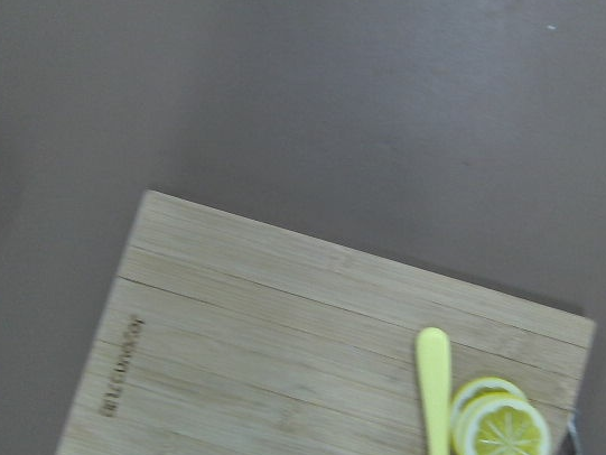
Along the viewing direction, how far away is the surface at 383,420 in inches? Just the number.
13.7
quick q: the surface at 277,245 under 30 inches from the cam?
yes
Not the pixel distance, the real one: how far is the surface at 173,36 from the surface at 477,194 in inches? Just the number.
10.0
Please report the distance between the lens and the surface at 173,36. Report lengths in inches. Just the number.
15.4
Tell me how far into the scene the surface at 550,61 sits, measured from the camera. Report lengths in inches. Just the number.
15.0
How far is the surface at 239,11 from where the picture was taken in inches? Just the number.
15.4
How far from the camera would you say the surface at 552,401 is in inches? Just the number.
13.6
